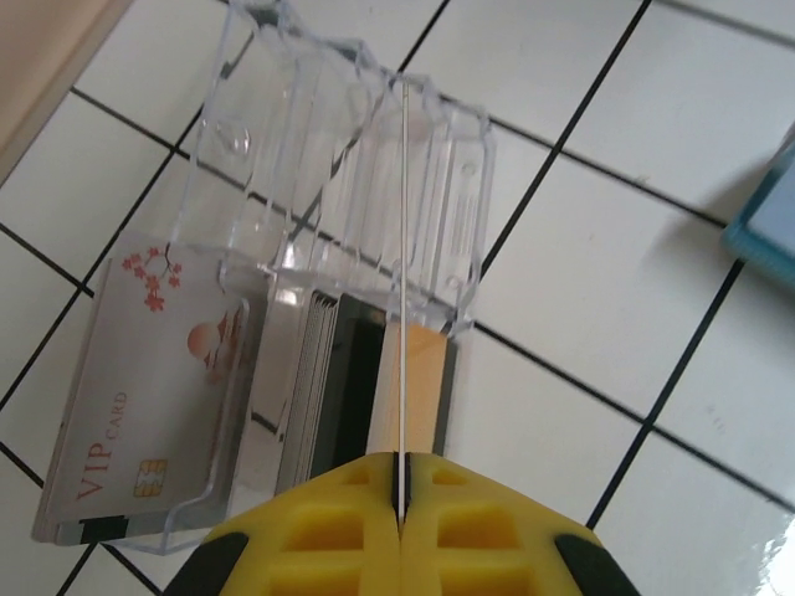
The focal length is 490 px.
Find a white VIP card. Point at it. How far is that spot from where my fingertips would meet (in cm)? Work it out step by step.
Where the fingertips would meet: at (402, 479), depth ~ 9.4 cm
White VIP card: at (155, 375), depth ~ 16.3 cm
Forward = object depth - fingertip depth = 16.3 - 9.4 = 6.9 cm
Right of the fingertips ~ -8.1 cm
Down from the fingertips ~ -0.9 cm
Straight-line distance = sqrt(forward**2 + right**2 + down**2) = sqrt(6.9**2 + (-8.1)**2 + (-0.9)**2) = 10.7 cm
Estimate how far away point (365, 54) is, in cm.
28.6
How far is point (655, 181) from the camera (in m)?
0.239
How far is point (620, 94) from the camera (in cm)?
25.2
